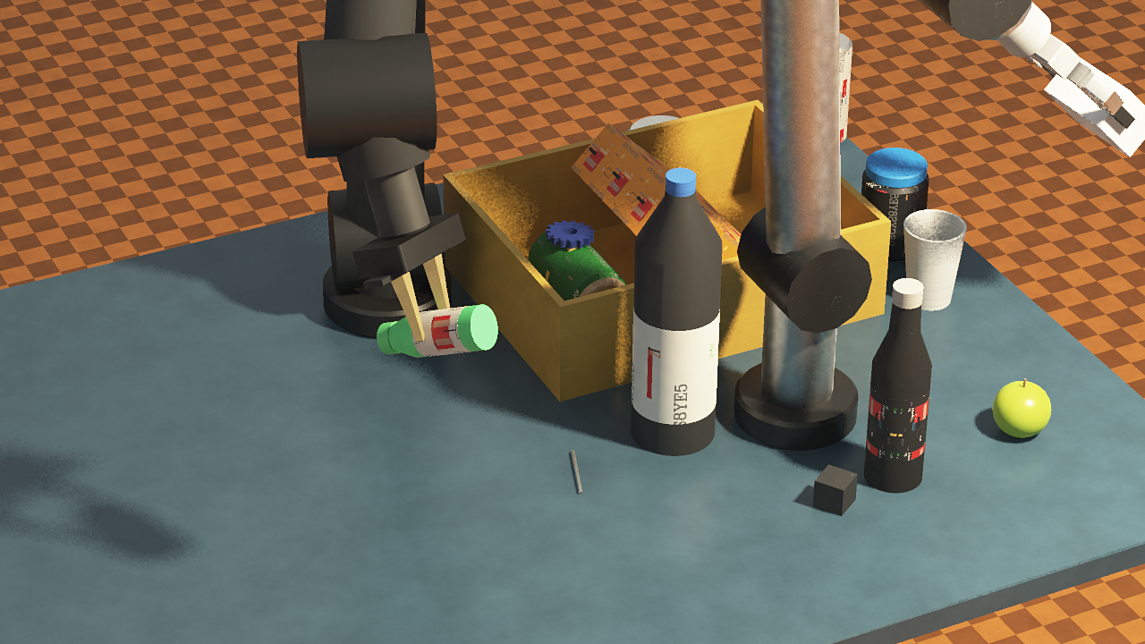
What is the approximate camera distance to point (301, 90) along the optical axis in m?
2.836

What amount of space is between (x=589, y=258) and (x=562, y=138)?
173.7cm

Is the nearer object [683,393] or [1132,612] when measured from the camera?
[683,393]

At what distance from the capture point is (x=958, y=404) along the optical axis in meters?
3.280

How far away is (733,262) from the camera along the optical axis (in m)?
3.289

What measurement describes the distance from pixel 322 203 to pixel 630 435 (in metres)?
1.780

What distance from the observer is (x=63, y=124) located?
16.816 feet

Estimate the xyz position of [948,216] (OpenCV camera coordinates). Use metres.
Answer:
(0.417, -0.117, 3.425)

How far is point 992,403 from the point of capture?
10.768 feet

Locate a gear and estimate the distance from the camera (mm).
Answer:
(570, 234), 3402 mm

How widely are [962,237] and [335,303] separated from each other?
2.268 ft

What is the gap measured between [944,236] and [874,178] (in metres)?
0.105

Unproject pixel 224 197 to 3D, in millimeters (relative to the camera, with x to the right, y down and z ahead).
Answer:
(-555, -199, 4935)

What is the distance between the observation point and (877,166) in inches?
136.79

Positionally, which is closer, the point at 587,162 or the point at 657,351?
the point at 657,351

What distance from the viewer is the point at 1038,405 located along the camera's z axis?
319.8cm

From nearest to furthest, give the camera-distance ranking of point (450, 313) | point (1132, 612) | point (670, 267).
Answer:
point (450, 313)
point (670, 267)
point (1132, 612)

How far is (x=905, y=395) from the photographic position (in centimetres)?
308.1
